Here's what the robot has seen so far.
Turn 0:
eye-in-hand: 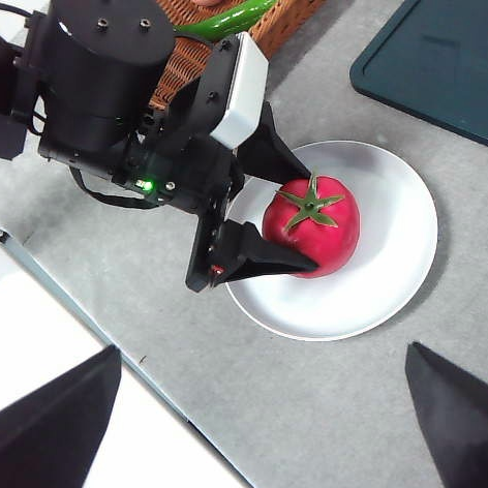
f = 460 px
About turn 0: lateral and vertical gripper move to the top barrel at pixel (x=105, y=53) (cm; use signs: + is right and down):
[-7.1, -7.7]
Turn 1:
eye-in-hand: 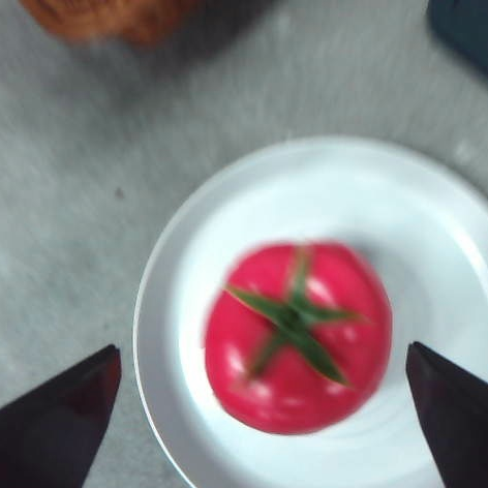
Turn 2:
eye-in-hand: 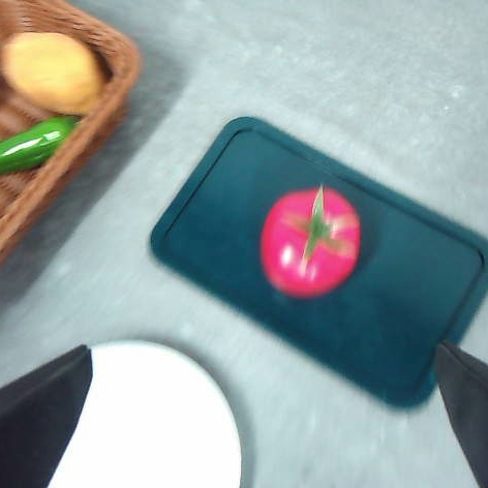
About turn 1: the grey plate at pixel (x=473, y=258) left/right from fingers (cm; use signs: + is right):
+9.5
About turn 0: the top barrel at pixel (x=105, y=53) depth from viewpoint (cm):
21.0
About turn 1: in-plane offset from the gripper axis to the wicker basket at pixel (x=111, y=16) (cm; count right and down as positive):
[-7.3, -9.4]
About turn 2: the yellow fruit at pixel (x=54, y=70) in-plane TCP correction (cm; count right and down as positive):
[-16.8, -6.8]
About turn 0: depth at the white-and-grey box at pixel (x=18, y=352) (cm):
46.9
